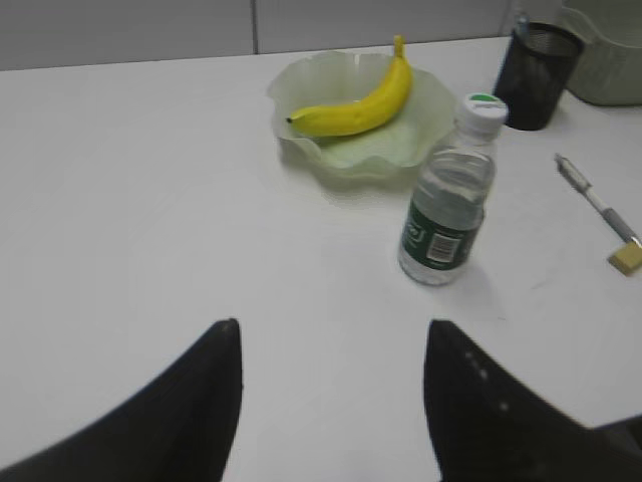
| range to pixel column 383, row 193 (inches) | 20.3 |
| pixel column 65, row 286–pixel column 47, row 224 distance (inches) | 3.1 |
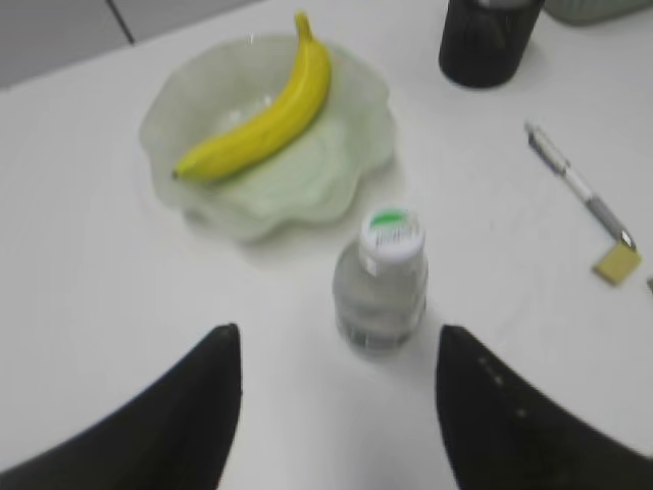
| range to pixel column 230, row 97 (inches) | 18.8 |
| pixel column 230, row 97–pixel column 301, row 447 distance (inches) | 12.3 |
